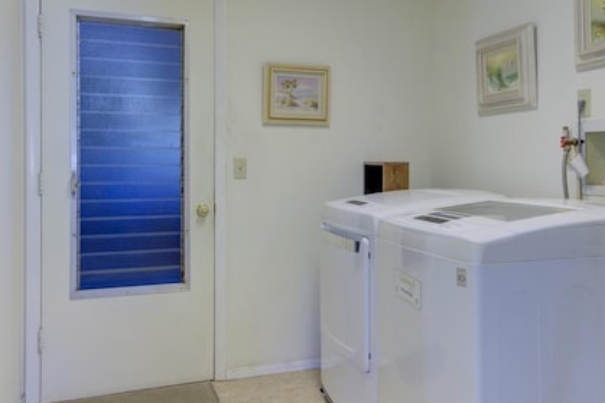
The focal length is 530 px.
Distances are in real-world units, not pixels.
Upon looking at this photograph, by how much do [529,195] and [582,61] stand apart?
62 cm

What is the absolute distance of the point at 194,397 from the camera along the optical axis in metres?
2.57

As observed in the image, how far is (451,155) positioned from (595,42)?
41.2 inches

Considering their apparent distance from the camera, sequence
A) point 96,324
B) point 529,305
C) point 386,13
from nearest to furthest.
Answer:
point 529,305 → point 96,324 → point 386,13

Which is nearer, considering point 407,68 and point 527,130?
point 527,130

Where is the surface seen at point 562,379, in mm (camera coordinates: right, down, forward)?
(721, 492, 1491)

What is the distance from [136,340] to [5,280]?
766 mm

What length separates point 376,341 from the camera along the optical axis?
2032 mm

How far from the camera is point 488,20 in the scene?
2.65 metres

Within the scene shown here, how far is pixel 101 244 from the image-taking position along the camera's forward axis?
2.57 metres

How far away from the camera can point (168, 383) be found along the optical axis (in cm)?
269

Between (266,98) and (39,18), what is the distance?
3.74 feet

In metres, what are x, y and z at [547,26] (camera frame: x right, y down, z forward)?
(1.07, -0.76, 2.28)

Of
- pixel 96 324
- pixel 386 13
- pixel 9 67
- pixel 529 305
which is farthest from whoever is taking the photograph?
pixel 386 13

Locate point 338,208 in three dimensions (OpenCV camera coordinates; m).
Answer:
(0.16, 0.03, 2.31)

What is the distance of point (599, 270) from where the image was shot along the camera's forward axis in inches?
60.0

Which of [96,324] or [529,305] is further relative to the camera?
[96,324]

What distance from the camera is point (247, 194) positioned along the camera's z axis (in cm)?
279

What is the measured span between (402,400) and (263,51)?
1.86 m

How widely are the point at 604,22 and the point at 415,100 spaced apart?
3.97 ft

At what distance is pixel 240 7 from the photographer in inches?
107

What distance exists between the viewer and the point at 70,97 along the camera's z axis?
2.47 meters
